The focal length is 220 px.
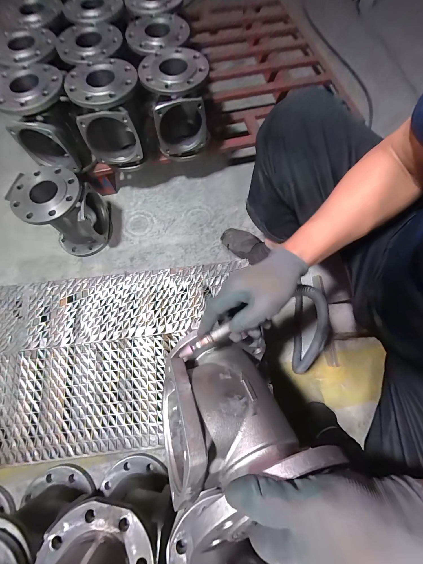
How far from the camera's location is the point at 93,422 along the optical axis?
467 mm

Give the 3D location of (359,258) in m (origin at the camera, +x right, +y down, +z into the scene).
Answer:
(0.270, -0.043, 0.402)

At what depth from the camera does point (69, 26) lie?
0.675 meters

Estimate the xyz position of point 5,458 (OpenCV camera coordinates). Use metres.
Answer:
(-0.417, 0.357, 0.444)

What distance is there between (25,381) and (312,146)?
746 mm

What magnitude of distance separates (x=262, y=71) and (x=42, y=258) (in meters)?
1.268

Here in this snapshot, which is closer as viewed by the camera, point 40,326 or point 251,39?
point 40,326

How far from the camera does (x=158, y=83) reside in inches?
23.04

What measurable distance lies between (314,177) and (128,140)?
75.3 cm

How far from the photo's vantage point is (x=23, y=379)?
491mm

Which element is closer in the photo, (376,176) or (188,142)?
(376,176)

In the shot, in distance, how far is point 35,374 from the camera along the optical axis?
0.495 metres

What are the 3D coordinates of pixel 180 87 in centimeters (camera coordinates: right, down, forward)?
(-8.6, -53.3, 60.4)

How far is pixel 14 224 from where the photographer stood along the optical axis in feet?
2.610

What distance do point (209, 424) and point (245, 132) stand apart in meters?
1.105

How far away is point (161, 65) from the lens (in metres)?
0.625

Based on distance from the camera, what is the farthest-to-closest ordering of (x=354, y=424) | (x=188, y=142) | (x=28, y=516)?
1. (x=188, y=142)
2. (x=354, y=424)
3. (x=28, y=516)

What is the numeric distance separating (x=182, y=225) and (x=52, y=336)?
55.3cm

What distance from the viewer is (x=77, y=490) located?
1.825ft

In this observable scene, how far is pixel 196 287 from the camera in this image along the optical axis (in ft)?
1.837

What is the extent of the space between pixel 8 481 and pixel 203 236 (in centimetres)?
90.8

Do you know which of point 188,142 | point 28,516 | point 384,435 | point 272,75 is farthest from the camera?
point 272,75

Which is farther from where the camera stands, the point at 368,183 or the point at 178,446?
the point at 178,446
